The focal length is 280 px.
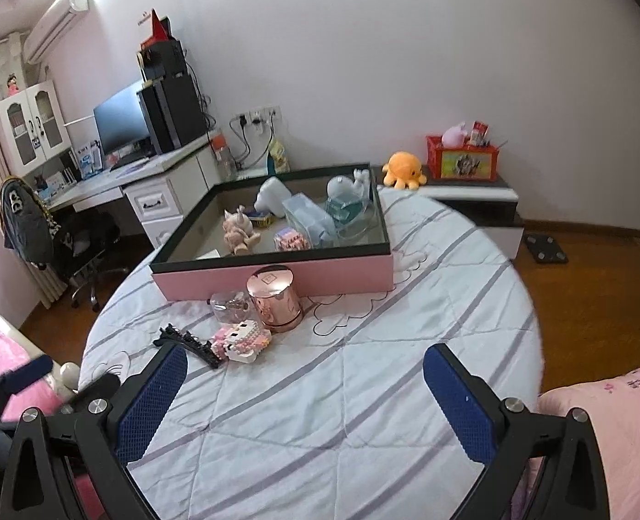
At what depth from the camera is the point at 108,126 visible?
1.24 meters

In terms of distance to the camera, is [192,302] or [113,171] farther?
[113,171]

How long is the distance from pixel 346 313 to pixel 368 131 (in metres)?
1.26

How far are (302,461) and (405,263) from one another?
0.23 meters

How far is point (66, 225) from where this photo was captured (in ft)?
3.91

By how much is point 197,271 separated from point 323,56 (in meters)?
1.28

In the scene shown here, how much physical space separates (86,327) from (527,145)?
9.226ft

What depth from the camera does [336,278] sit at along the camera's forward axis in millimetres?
282

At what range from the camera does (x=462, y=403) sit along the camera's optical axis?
74mm

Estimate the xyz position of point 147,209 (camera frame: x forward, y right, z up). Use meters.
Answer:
(1.132, -0.803, 0.239)

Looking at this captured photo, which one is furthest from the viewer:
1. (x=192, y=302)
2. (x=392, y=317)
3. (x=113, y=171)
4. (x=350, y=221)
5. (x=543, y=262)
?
(x=113, y=171)

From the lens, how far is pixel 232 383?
22.3cm

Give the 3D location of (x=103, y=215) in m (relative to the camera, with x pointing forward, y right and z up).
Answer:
(1.513, -1.484, 0.322)

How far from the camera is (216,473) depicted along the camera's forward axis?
6.11 inches

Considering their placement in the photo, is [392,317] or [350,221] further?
[350,221]

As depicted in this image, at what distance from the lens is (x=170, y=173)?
1.04 meters

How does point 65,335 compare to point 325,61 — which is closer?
point 325,61

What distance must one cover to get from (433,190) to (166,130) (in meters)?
1.23

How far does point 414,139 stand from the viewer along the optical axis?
4.210ft

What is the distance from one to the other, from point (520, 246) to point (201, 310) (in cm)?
163.5

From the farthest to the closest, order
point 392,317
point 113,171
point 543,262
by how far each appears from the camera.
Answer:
point 113,171, point 543,262, point 392,317

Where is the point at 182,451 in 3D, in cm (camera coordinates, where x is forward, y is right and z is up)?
(16.9, -10.8, -15.4)

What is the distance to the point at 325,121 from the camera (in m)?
1.31
